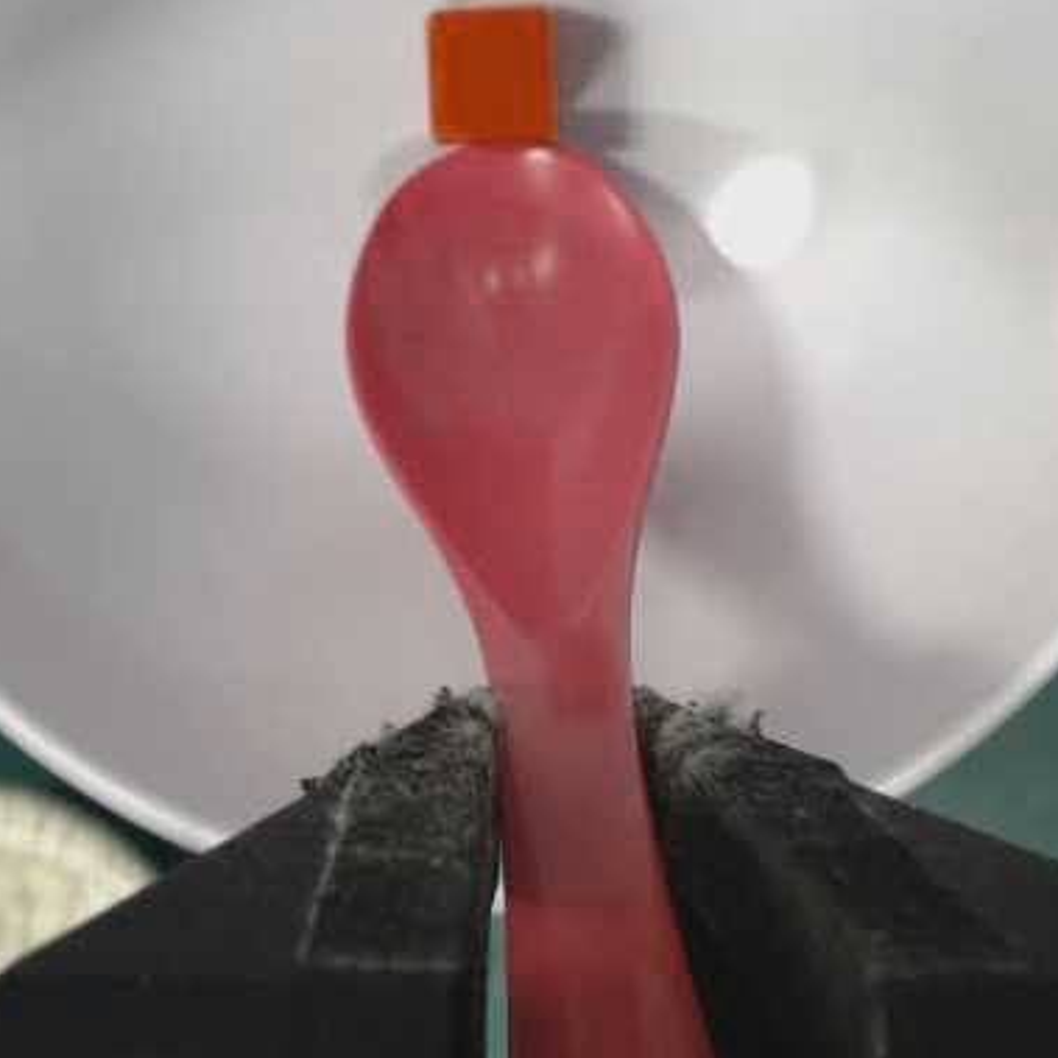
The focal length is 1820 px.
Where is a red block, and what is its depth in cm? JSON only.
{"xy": [495, 73], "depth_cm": 20.8}
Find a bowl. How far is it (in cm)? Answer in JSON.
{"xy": [37, 367], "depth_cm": 21.7}
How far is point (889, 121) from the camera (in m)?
0.21
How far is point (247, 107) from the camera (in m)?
0.23
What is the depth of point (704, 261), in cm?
22.6
